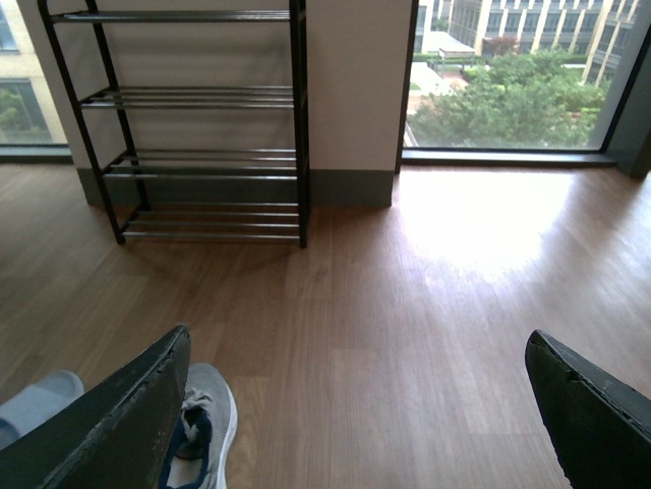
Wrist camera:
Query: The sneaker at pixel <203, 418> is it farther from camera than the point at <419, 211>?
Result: no
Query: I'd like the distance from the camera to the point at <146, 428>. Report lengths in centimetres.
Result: ~7.8 cm
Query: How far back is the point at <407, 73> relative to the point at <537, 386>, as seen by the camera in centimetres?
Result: ~102.8 cm
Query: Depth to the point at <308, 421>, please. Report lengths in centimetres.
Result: ~64.1 cm
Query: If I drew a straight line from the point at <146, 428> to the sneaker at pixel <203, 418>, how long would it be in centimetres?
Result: ~59.1 cm
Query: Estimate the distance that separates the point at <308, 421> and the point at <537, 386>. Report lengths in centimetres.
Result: ~60.3 cm
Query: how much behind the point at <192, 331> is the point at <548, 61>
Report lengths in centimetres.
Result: ~67.1 cm
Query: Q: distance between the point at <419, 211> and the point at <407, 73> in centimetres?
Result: ~39.9 cm
